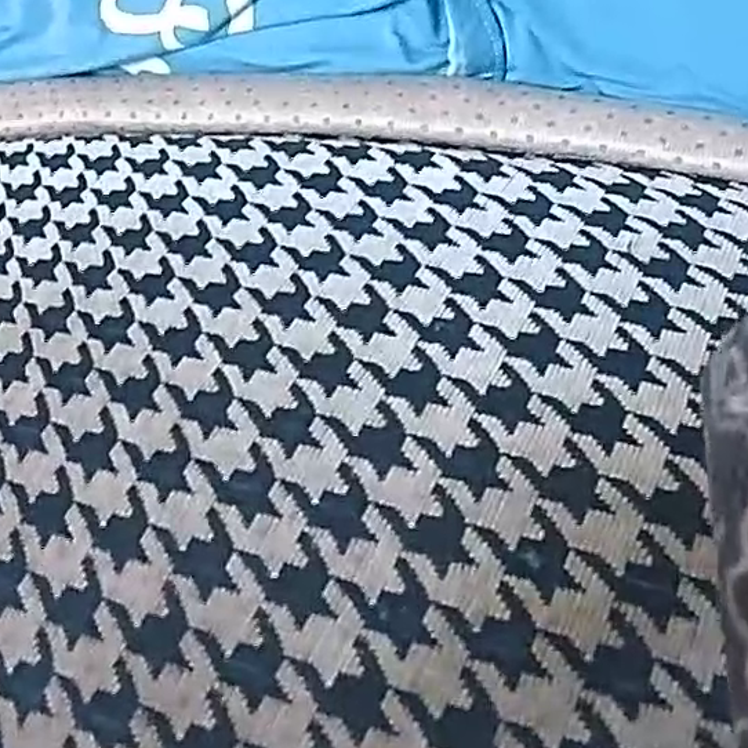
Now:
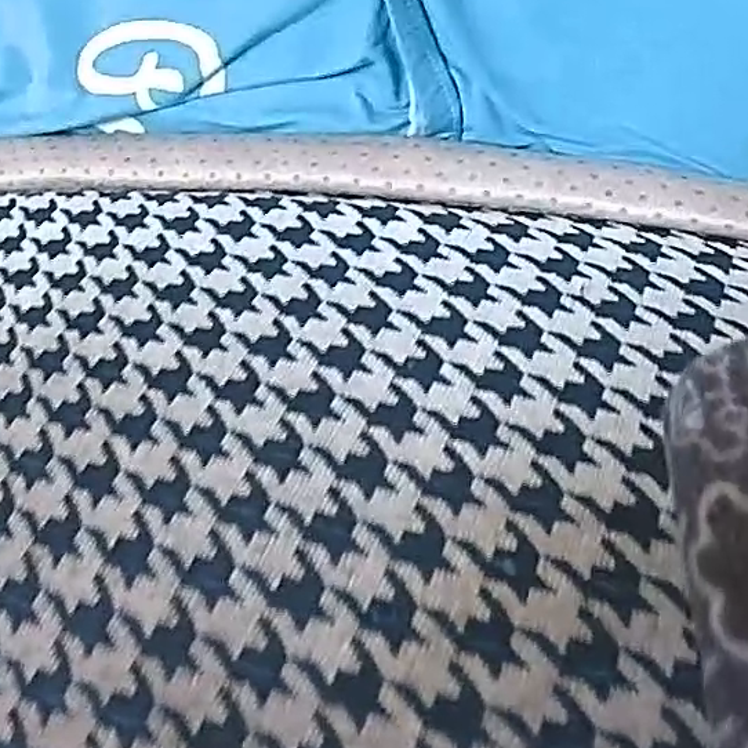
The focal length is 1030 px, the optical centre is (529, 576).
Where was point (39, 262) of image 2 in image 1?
[51, 212]
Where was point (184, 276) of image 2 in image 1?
[200, 227]
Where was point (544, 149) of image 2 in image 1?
[594, 92]
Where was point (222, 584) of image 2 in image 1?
[219, 571]
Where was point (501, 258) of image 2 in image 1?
[543, 209]
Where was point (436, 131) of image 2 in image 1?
[478, 71]
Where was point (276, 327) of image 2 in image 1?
[294, 283]
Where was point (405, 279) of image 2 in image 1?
[436, 231]
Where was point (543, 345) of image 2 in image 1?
[584, 307]
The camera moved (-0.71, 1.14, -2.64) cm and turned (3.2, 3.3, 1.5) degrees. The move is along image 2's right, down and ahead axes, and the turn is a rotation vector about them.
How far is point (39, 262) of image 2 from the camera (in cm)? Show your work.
Match in image 1: (51, 212)
Lens distortion: too large to triangulate
Depth ≈ 34.8 cm
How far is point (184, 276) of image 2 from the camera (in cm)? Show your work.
Match in image 1: (200, 227)
Lens distortion: too large to triangulate
Depth ≈ 33.5 cm
